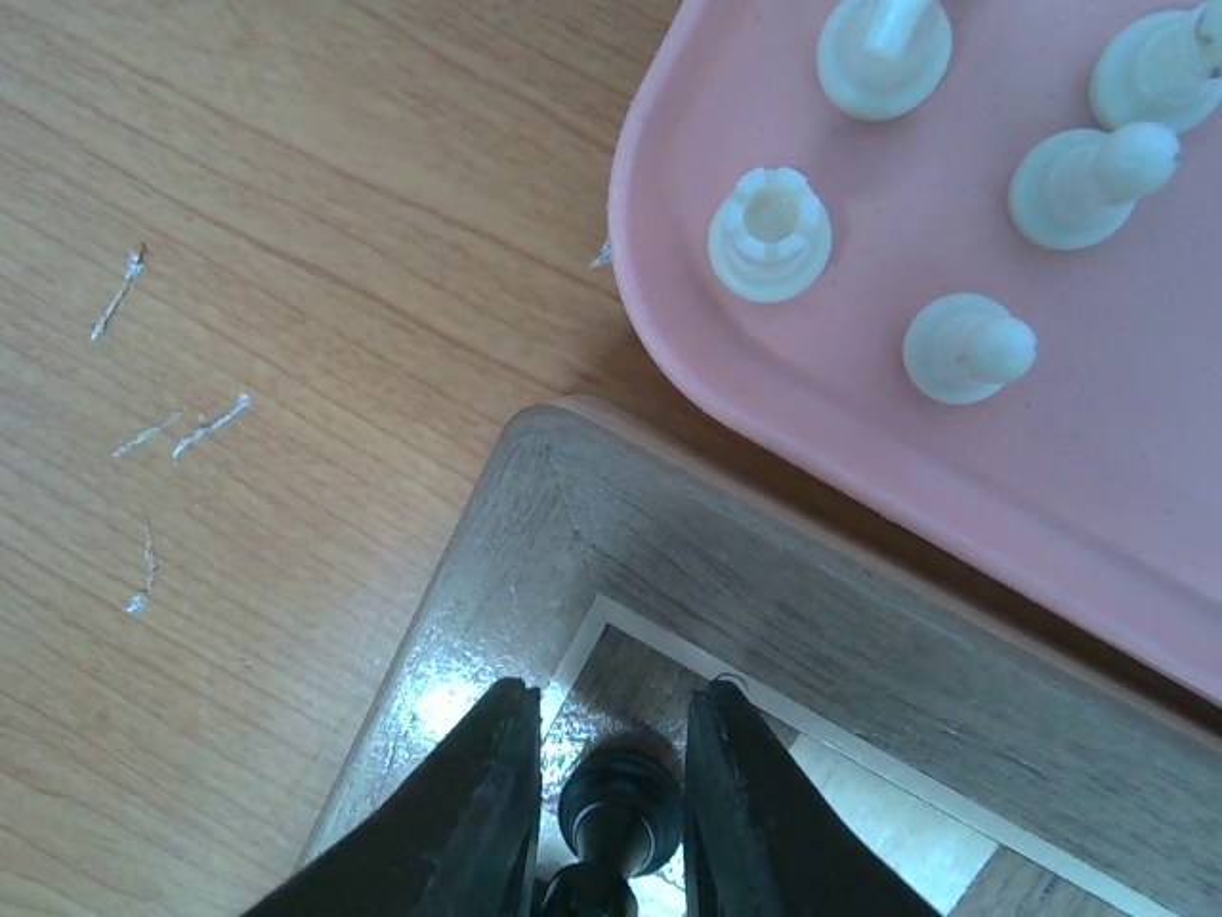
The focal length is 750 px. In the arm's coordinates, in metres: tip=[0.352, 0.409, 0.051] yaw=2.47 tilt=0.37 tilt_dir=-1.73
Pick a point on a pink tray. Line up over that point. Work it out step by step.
Pink tray: pixel (1075, 486)
Where the gripper would land: (633, 691)
Gap right in the image ~ 0.062 m
Gap up in the image ~ 0.028 m
Image right, in the arm's axes = (cos(yaw), sin(yaw)) = (cos(2.47), sin(2.47)) = (-0.783, 0.622)
Image up, in the arm's axes = (-sin(yaw), cos(yaw)) = (-0.622, -0.783)
Move = gap right * image right + gap up * image up = 0.062 * (-0.783, 0.622) + 0.028 * (-0.622, -0.783) = (-0.066, 0.017) m
New position = tip + move = (0.352, 0.409) + (-0.066, 0.017) = (0.286, 0.426) m
Length of the move = sqrt((-0.066)**2 + 0.017**2) = 0.068 m
Lined up already (within 0.02 m)? 0.068 >= 0.02, so no
